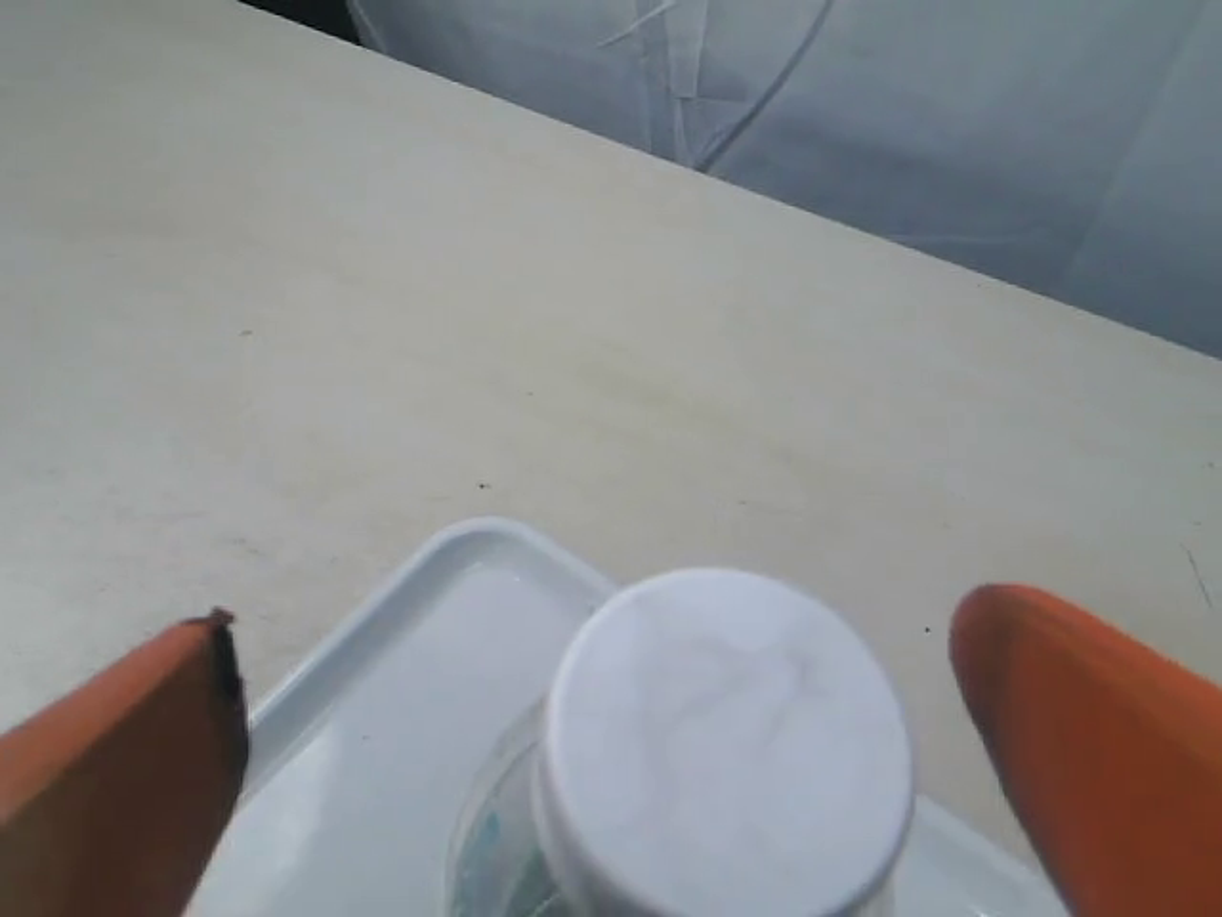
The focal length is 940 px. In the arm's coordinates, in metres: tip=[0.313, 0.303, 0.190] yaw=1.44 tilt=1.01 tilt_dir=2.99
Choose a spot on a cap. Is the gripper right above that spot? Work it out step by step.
Cap: pixel (724, 736)
Spot straight below the gripper: (620, 685)
Gap right in the image ≈ 0.008 m
Gap up in the image ≈ -0.015 m
Image right, in the arm's axes = (cos(yaw), sin(yaw)) = (cos(1.44), sin(1.44)) = (0.130, 0.991)
Image up, in the arm's axes = (-sin(yaw), cos(yaw)) = (-0.991, 0.130)
Move = gap right × image right + gap up × image up = 0.008 × (0.130, 0.991) + (-0.015) × (-0.991, 0.130) = (0.016, 0.006) m
Goal = tip + move = (0.313, 0.303) + (0.016, 0.006) = (0.329, 0.309) m
Distance to move = √(0.016² + 0.006²) = 0.017 m
Lined up (within 0.02 m)? 0.017 < 0.02, so yes
